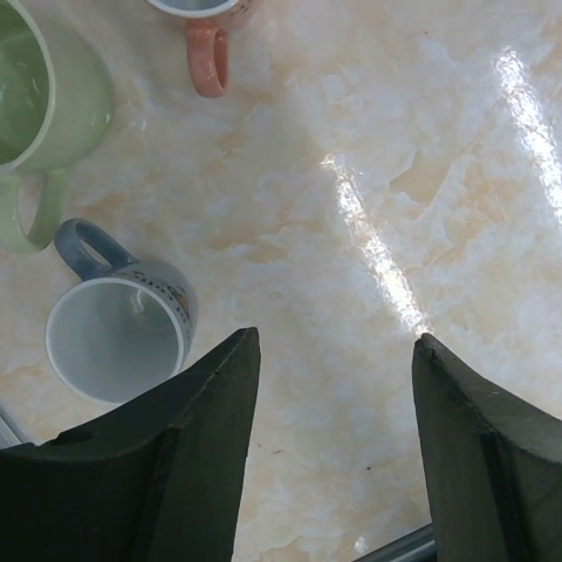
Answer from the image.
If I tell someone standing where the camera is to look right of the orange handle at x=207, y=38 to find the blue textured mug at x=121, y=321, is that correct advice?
No
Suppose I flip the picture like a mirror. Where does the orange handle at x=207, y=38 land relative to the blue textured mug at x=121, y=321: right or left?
Left
